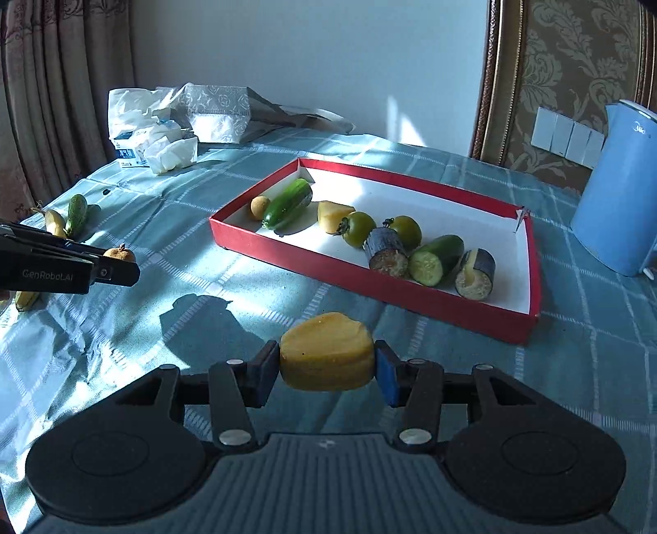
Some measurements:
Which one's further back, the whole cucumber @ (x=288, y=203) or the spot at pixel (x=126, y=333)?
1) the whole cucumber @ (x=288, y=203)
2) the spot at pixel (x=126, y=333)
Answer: 1) the whole cucumber @ (x=288, y=203)
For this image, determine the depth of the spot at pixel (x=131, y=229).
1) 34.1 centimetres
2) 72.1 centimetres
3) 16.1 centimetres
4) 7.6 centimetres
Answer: 1) 34.1 centimetres
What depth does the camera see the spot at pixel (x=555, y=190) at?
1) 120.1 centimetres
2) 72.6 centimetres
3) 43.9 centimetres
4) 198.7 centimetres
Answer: 3) 43.9 centimetres
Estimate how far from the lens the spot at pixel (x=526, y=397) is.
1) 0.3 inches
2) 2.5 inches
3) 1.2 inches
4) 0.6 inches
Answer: 2) 2.5 inches
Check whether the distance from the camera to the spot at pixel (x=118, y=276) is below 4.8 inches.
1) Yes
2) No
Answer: 2) No
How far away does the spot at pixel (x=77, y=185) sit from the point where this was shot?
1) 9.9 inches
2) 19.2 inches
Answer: 2) 19.2 inches
